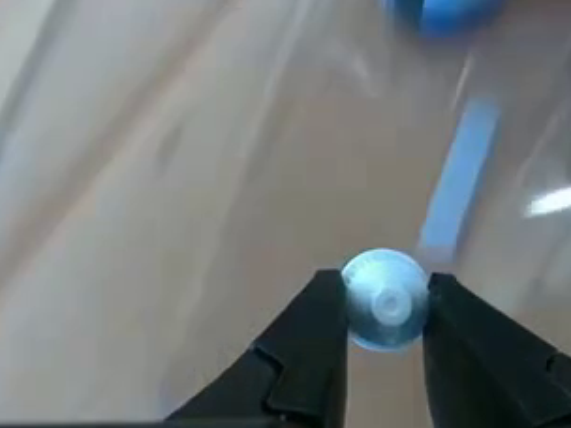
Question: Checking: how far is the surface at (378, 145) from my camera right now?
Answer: 0.161 m

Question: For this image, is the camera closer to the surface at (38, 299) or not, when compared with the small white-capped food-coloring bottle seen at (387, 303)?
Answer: no

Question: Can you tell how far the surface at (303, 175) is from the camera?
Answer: 0.163 m

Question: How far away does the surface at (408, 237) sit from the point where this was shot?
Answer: 0.156 m

